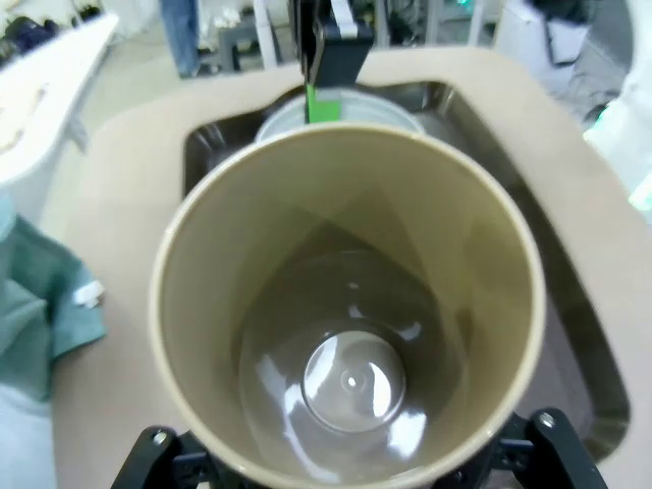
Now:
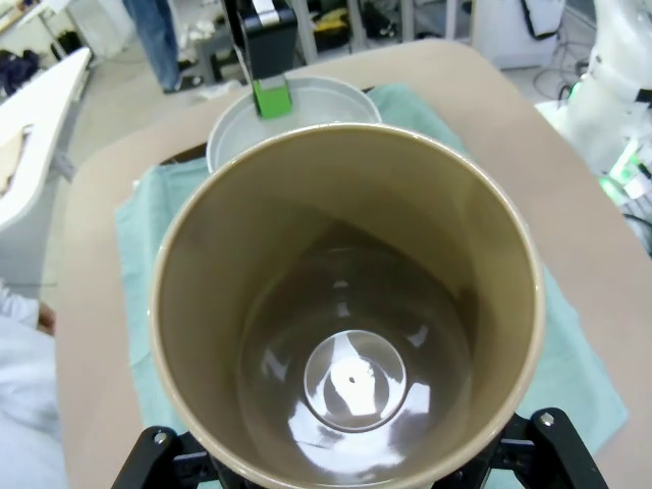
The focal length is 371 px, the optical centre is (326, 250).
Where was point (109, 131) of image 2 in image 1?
[120, 110]
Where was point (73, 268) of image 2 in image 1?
[86, 228]
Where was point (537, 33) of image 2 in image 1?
[557, 60]
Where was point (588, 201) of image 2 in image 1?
[620, 217]
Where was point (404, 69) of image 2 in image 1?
[449, 71]
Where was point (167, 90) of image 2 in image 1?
[183, 74]
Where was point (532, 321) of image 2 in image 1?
on the gripper
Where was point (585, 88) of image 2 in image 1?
[615, 113]
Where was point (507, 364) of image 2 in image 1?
on the gripper
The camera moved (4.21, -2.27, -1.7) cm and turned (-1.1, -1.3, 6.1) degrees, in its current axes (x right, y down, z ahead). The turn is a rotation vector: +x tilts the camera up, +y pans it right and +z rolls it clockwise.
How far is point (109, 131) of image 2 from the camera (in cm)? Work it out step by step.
In image 1: (120, 110)
Lens distortion: too large to triangulate
Estimated depth ~ 192.6 cm
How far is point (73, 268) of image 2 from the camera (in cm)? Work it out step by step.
In image 1: (86, 228)
Lens distortion: too large to triangulate
Estimated depth ~ 34.8 cm
